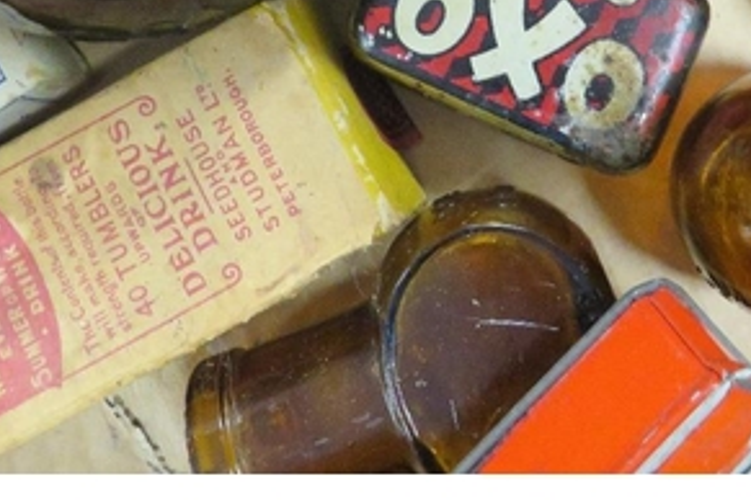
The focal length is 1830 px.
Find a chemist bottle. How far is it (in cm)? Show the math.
Position in the image: (409, 346)
Endpoints: (197, 470), (589, 248)
Size in pixels = sqrt((589 - 197)**2 + (470 - 248)**2) = 450 px
Real size ~ 9.2 cm
Depth = focal length * real size / size in pixels = 1830 * 9.2 / 450 = 37.4 cm
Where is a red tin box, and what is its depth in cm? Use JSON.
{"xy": [656, 405], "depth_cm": 32.0}
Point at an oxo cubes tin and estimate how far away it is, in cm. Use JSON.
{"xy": [530, 27], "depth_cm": 35.6}
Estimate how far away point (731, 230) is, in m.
0.371
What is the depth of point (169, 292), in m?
0.353
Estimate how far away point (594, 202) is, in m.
0.408
